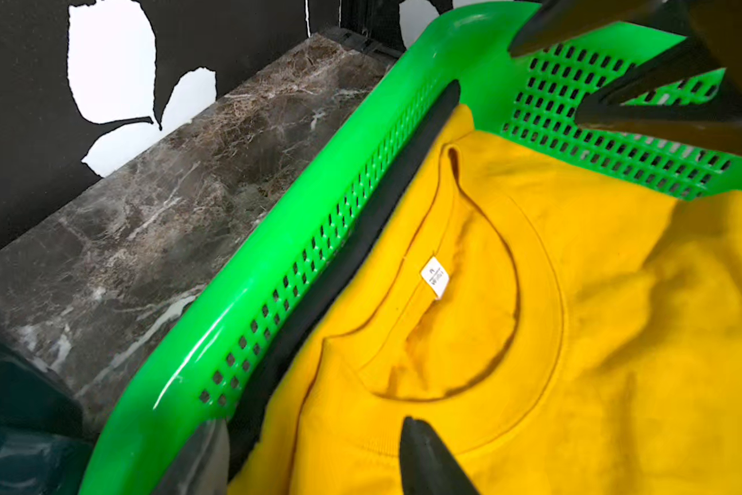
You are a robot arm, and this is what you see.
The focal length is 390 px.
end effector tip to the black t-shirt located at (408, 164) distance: 0.15 meters
